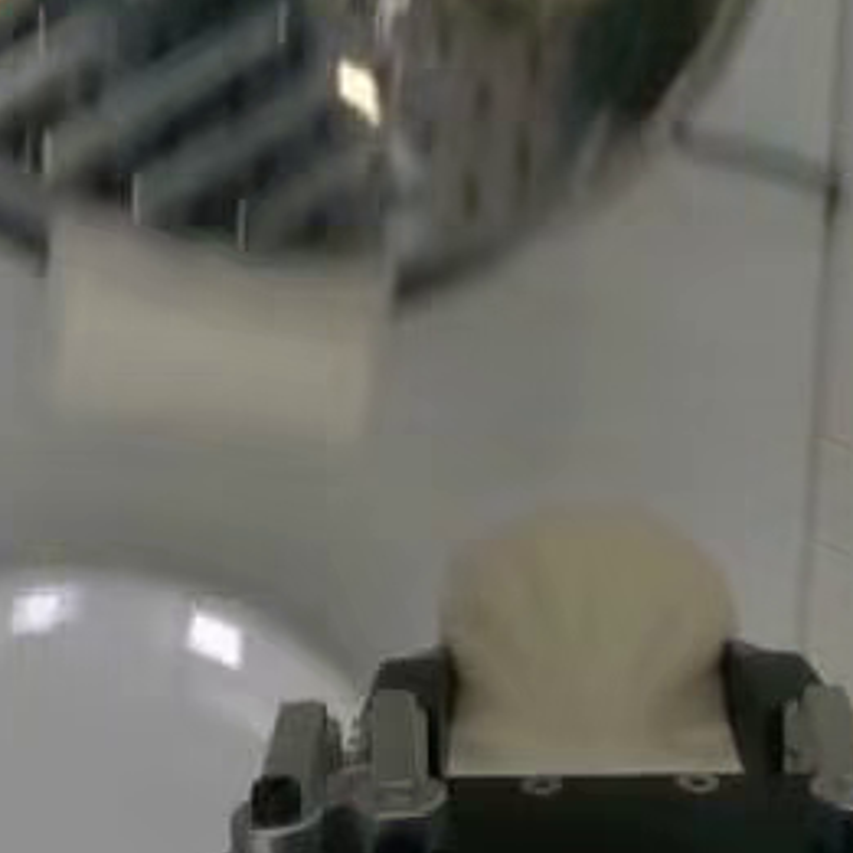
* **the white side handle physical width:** 1.8 inches.
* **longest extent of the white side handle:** 3.2 inches.
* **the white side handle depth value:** 10.8 inches.
